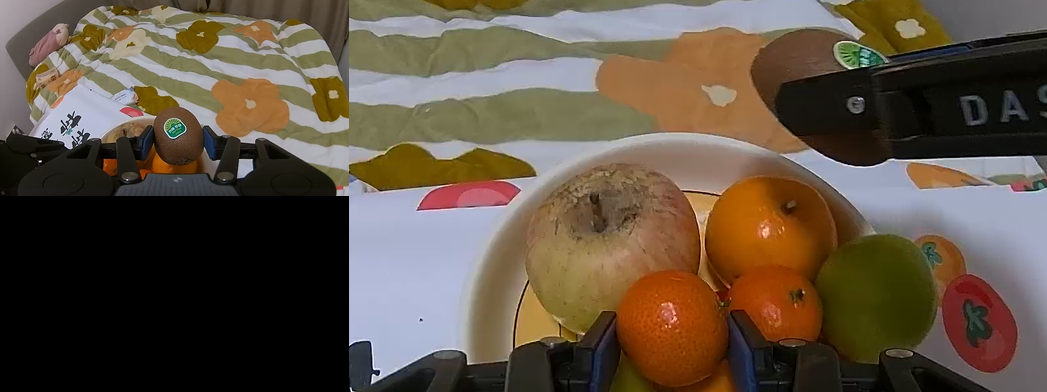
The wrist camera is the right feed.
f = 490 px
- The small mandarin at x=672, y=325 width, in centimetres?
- 3.2 cm
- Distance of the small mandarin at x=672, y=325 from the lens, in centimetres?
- 13.6 cm
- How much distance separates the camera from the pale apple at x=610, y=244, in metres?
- 0.176 m
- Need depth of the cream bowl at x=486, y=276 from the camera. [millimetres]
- 199 mm
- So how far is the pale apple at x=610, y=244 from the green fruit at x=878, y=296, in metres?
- 0.103 m
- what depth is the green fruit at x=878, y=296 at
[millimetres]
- 173 mm
